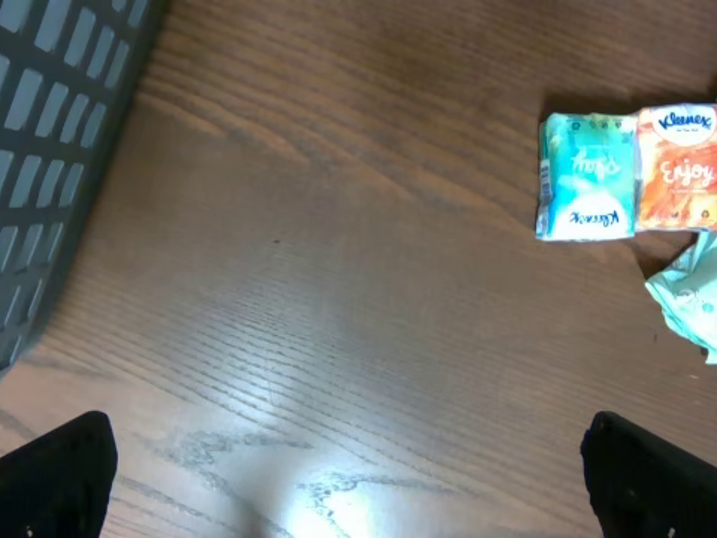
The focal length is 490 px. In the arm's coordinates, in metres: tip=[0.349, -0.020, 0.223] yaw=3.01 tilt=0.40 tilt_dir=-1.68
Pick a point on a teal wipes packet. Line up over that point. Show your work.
Teal wipes packet: pixel (587, 142)
Going straight down, the gripper lands at: (346, 300)
Error right in the picture ≈ 0.140 m
Error up in the picture ≈ 0.098 m
Picture right, in the arm's axes = (cos(yaw), sin(yaw)) = (cos(3.01), sin(3.01)) = (-0.991, 0.131)
Picture up, in the arm's axes = (-sin(yaw), cos(yaw)) = (-0.131, -0.991)
Move = error right × picture right + error up × picture up = 0.140 × (-0.991, 0.131) + 0.098 × (-0.131, -0.991) = (-0.152, -0.079) m
New position = tip + move = (0.349, -0.020) + (-0.152, -0.079) = (0.197, -0.099) m
Distance to move = √((-0.152)² + (-0.079)²) = 0.171 m
Lined up before the move (within 0.02 m)? 0.171 ≥ 0.02, so no
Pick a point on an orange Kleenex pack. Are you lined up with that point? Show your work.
Orange Kleenex pack: pixel (680, 129)
Going straight down, the gripper lands at: (346, 300)
Error right in the picture ≈ 0.195 m
Error up in the picture ≈ 0.106 m
Picture right, in the arm's axes = (cos(yaw), sin(yaw)) = (cos(3.01), sin(3.01)) = (-0.991, 0.131)
Picture up, in the arm's axes = (-sin(yaw), cos(yaw)) = (-0.131, -0.991)
Move = error right × picture right + error up × picture up = 0.195 × (-0.991, 0.131) + 0.106 × (-0.131, -0.991) = (-0.207, -0.080) m
New position = tip + move = (0.349, -0.020) + (-0.207, -0.080) = (0.142, -0.100) m
Distance to move = √((-0.207)² + (-0.080)²) = 0.222 m
Lined up (within 0.02 m)? 0.222 ≥ 0.02, so no
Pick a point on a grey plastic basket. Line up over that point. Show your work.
Grey plastic basket: pixel (0, 76)
Going straight down, the gripper lands at: (346, 300)
Error right in the picture ≈ -0.132 m
Error up in the picture ≈ 0.101 m
Picture right, in the arm's axes = (cos(yaw), sin(yaw)) = (cos(3.01), sin(3.01)) = (-0.991, 0.131)
Picture up, in the arm's axes = (-sin(yaw), cos(yaw)) = (-0.131, -0.991)
Move = error right × picture right + error up × picture up = -0.132 × (-0.991, 0.131) + 0.101 × (-0.131, -0.991) = (0.118, -0.117) m
New position = tip + move = (0.349, -0.020) + (0.118, -0.117) = (0.467, -0.137) m
Distance to move = √(0.118² + (-0.117)²) = 0.166 m
Lined up before the move (within 0.02 m)? 0.166 ≥ 0.02, so no
